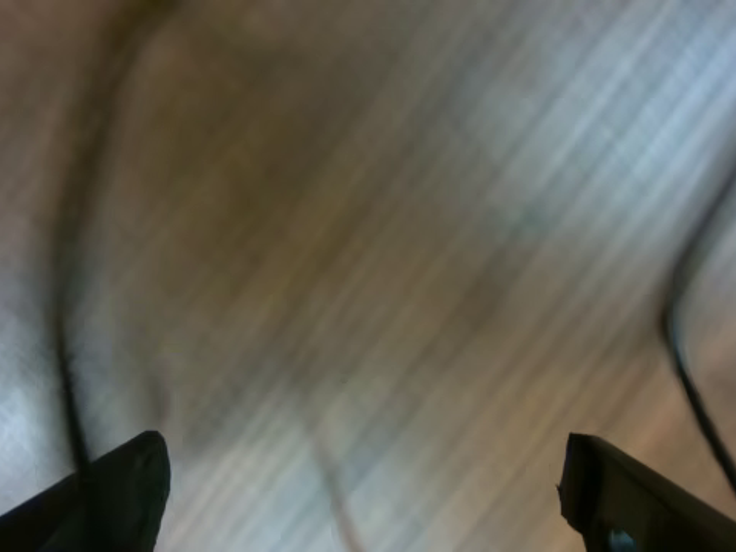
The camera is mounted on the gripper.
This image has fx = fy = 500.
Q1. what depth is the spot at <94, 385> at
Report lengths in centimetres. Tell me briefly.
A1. 10.2 cm.

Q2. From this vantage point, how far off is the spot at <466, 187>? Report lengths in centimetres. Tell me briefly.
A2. The spot at <466, 187> sits about 10.9 cm away.

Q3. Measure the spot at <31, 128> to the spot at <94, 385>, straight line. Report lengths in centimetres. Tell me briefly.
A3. Somewhere around 5.1 cm.

